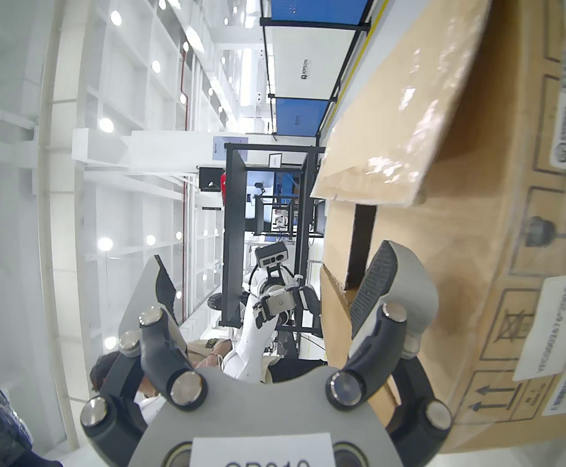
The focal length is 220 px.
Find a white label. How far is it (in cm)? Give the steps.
Position in the image: (297, 449)
Edges: (192, 449), (332, 449)
Size in the image = 332 - 192 = 140 px
Physical size ≈ 3.4 cm
Distance from the camera = focal length * physical size / size in the image = 220 * 3.4 / 140 = 5.3 cm
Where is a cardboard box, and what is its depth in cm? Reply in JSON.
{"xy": [474, 221], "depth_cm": 9.8}
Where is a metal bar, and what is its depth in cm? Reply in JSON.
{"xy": [315, 24], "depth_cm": 207.5}
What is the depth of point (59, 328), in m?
3.193
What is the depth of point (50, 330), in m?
3.066
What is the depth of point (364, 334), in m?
0.078
